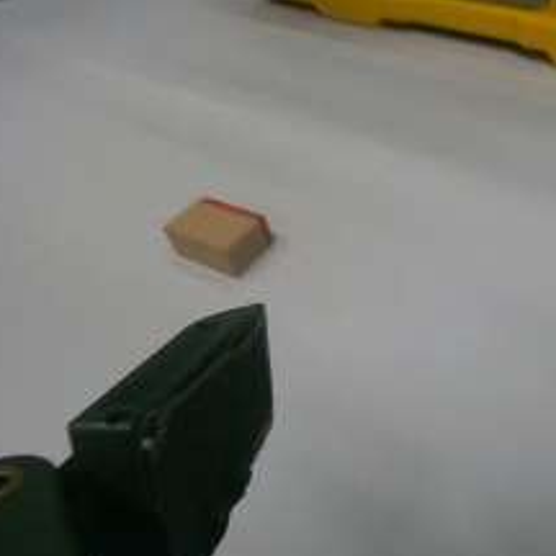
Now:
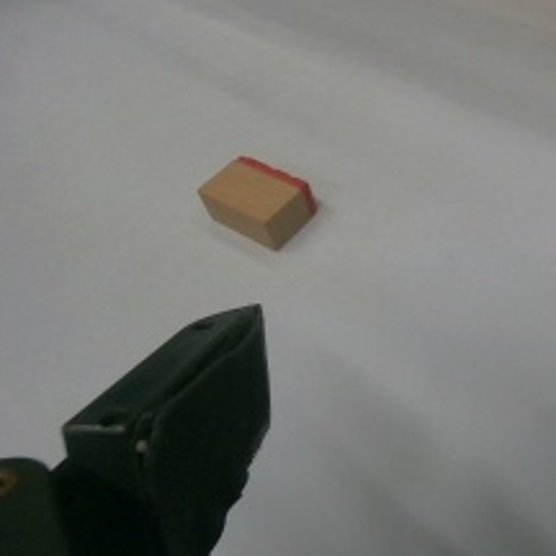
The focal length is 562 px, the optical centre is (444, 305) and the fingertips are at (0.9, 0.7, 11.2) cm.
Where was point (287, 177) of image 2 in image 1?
[245, 213]
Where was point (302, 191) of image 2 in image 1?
[259, 224]
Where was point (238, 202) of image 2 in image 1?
[201, 234]
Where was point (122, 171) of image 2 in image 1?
[91, 216]
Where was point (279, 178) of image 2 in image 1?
[238, 214]
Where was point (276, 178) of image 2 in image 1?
[236, 214]
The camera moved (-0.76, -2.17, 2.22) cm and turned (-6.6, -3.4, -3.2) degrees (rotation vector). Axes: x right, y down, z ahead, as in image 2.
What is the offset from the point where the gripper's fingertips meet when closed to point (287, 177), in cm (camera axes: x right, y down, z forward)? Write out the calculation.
Match in image 1: (245, 213)
Lens distortion: small
Corrected for the turn = (245, 213) rotated by (6.6, 3.4, 3.2) degrees = (284, 137)
Shift in y = 137 - 177 = -40 px
Pixels from centre = 137 - 305 = -168 px
Depth = (focal length × move down - pixels from centre × move ahead) / shift = (562 × (-2.17) - (-168) × 2.22) / (-40) = (-1219.54 - (-372.96)) / (-40) = -846.58 / (-40) = 21.2 cm
Right of the camera = (x - centre x) × depth / focal length = (287 - 444) × 21.2 / 562 = -5.9 cm
Down from the camera = (y - centre y) × depth / focal length = (177 - 305) × 21.2 / 562 = -4.8 cm
Offset = (right, down, depth) - fingertips = (-5.9, -4.8, 21.2) - (0.9, 0.7, 11.2) = (-6.8, -5.5, 10.0) cm
Would closing now pinch that exact spot? no
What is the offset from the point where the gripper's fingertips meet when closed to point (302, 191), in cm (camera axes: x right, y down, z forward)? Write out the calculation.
Match in image 1: (259, 224)
Lens distortion: small
Corrected for the turn = (259, 224) rotated by (6.6, 3.4, 3.2) degrees = (298, 149)
Shift in y = 149 - 191 = -42 px
Pixels from centre = 149 - 305 = -156 px
Depth = (focal length × move down - pixels from centre × move ahead) / shift = (562 × (-2.17) - (-156) × 2.22) / (-42) = (-1219.54 - (-346.32)) / (-42) = -873.22 / (-42) = 20.8 cm
Right of the camera = (x - centre x) × depth / focal length = (302 - 444) × 20.8 / 562 = -5.3 cm
Down from the camera = (y - centre y) × depth / focal length = (191 - 305) × 20.8 / 562 = -4.2 cm
Offset = (right, down, depth) - fingertips = (-5.3, -4.2, 20.8) - (0.9, 0.7, 11.2) = (-6.2, -4.9, 9.6) cm
Would closing now pinch that exact spot? no
